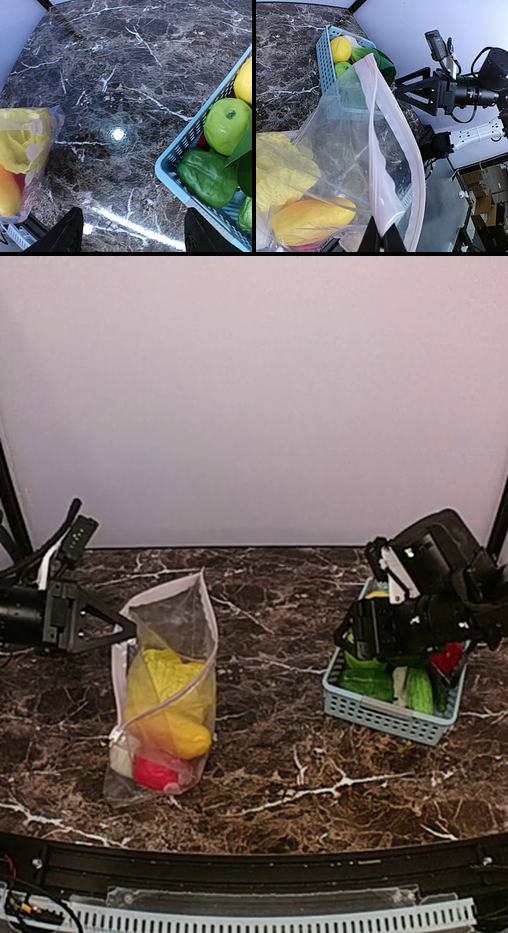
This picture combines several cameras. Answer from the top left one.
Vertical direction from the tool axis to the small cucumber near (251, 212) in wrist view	down
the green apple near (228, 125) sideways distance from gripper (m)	right: 0.112
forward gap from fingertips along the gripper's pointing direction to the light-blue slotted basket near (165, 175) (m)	0.106
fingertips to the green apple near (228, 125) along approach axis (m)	0.113
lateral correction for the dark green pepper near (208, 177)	right
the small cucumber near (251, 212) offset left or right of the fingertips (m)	right: 0.166
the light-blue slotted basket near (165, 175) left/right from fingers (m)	right: 0.039
